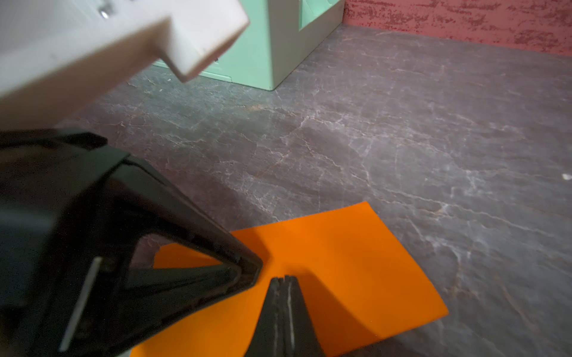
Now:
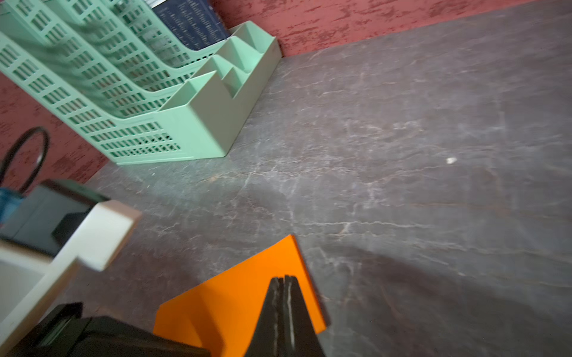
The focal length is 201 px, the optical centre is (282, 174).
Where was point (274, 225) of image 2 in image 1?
[344, 180]
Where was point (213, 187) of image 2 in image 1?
[255, 117]
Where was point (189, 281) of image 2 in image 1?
[220, 209]
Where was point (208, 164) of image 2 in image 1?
[247, 92]
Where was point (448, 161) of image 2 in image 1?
[563, 176]
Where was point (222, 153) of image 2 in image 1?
[269, 86]
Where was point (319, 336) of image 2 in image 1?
[422, 324]
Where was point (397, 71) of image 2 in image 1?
[485, 76]
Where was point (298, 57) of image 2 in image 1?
[362, 29]
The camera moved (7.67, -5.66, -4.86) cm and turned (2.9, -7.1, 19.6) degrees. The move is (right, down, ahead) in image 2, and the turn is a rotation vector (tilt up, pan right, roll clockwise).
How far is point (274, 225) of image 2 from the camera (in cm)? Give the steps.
Same point in image 1: (344, 180)
Lens distortion: small
With the camera's turn undone = (344, 180) rotated by (-2.9, 7.1, -19.6) degrees = (372, 164)
Parallax in x = 372 - 274 = 98 px
Pixels from centre = 372 - 282 = 90 px
Depth = (focal length × move right - pixels from centre × move ahead) / parallax = (201 × 7.67 - 90 × (-4.86)) / 98 = (1541.67 - (-437.4)) / 98 = 1979.07 / 98 = 20.2 cm
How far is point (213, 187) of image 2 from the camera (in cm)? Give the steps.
Same point in image 1: (255, 117)
Lens distortion: small
With the camera's turn undone = (255, 117) rotated by (-2.9, 7.1, -19.6) degrees = (264, 136)
Parallax in x = 264 - 213 = 51 px
Pixels from centre = 264 - 282 = -18 px
Depth = (focal length × move right - pixels from centre × move ahead) / parallax = (201 × 7.67 - (-18) × (-4.86)) / 51 = (1541.67 - 87.48) / 51 = 1454.19 / 51 = 28.5 cm
